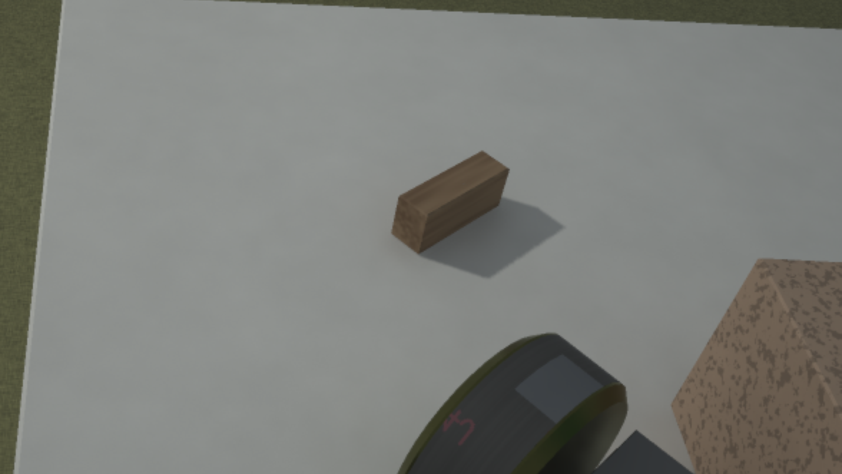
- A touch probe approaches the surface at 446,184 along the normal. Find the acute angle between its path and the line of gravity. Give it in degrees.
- roughly 0°
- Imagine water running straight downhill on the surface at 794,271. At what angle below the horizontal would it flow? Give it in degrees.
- roughly 0°
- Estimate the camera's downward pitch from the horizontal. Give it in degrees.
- roughly 41°
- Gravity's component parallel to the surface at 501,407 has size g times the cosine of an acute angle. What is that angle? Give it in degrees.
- roughly 66°
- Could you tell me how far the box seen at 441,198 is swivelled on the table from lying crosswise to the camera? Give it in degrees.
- roughly 47°
